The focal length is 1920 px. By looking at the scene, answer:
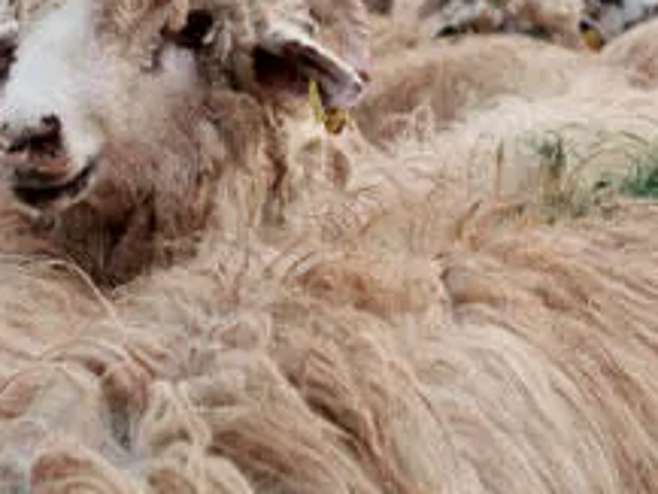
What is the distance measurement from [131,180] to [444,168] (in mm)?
551

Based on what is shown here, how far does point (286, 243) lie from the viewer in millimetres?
2546

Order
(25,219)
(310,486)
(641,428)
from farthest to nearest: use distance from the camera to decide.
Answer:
1. (25,219)
2. (641,428)
3. (310,486)

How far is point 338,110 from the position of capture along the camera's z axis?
375cm

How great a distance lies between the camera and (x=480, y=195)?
2.99 meters

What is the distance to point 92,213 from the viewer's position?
3311 millimetres

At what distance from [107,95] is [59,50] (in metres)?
0.13

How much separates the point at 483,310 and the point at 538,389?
168 millimetres

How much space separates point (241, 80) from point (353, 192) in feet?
1.32

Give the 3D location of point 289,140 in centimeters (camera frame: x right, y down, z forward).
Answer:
(-7, -20, 365)

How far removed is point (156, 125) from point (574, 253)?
1.04 m

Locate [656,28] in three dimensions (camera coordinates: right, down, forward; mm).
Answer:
(1230, -826, 7364)

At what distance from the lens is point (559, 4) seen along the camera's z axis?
7900 mm

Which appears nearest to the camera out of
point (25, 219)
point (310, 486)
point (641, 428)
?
point (310, 486)

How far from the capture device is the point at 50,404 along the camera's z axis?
6.16 ft

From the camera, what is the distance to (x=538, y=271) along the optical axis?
252 cm

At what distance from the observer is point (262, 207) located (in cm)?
361

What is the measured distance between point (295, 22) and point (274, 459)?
6.42 feet

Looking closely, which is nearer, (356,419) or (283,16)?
(356,419)

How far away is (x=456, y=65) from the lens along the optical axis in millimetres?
6508

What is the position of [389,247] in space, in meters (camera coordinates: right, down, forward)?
(0.08, 0.00, 2.59)

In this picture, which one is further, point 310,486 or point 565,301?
point 565,301

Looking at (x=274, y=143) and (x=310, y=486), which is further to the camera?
(x=274, y=143)
